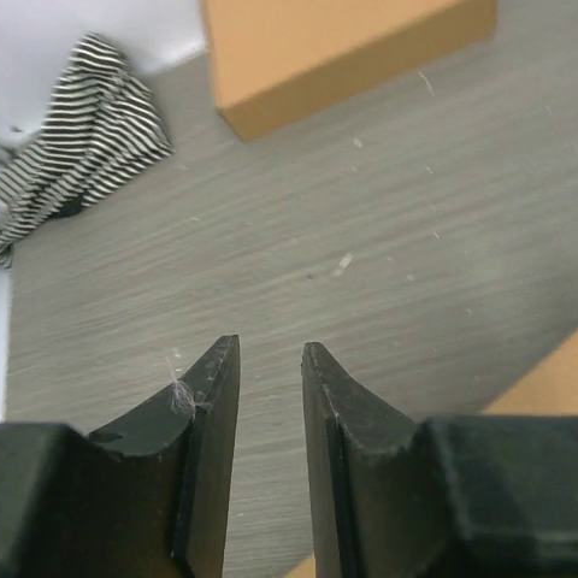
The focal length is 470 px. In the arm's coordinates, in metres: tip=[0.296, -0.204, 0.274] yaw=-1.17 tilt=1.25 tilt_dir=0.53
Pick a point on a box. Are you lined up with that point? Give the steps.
Box: pixel (289, 59)
Spot straight below the gripper: (389, 414)
Offset right in the picture: about -0.057 m
Offset up in the picture: about 0.317 m
Picture right, in the arm's axes = (cos(yaw), sin(yaw)) = (cos(-1.17), sin(-1.17)) = (0.390, -0.921)
Picture up, in the arm's axes = (-sin(yaw), cos(yaw)) = (0.921, 0.390)
Move = offset right * picture right + offset up * picture up = -0.057 * (0.390, -0.921) + 0.317 * (0.921, 0.390) = (0.270, 0.176) m
Goal = tip + move = (0.296, -0.204) + (0.270, 0.176) = (0.566, -0.028) m
Distance to move = sqrt(0.270^2 + 0.176^2) = 0.322 m
Lined up (within 0.02 m)? 0.322 >= 0.02, so no
